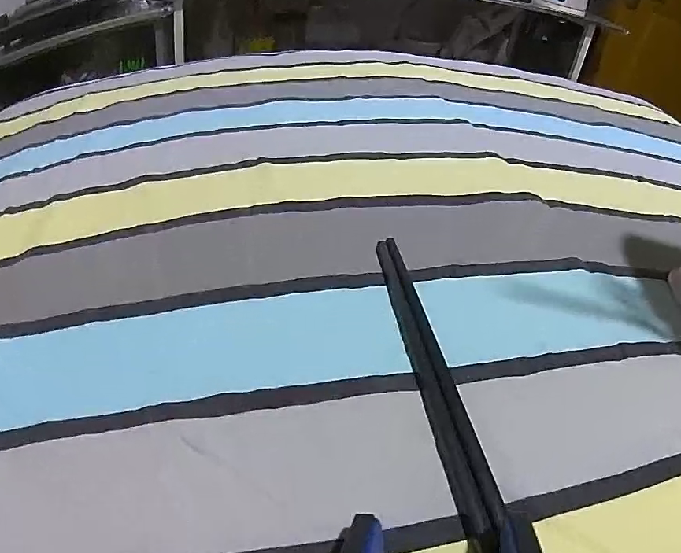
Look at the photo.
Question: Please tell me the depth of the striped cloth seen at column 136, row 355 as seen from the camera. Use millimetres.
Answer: 162 mm.

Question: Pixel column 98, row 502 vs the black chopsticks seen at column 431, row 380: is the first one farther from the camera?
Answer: No.

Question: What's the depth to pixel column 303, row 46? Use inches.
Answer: 52.6 in.

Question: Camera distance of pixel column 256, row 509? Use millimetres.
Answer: 121 mm.

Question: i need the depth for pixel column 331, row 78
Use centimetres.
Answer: 38.9 cm.

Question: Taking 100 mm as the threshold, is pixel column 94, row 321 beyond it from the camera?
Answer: Yes.

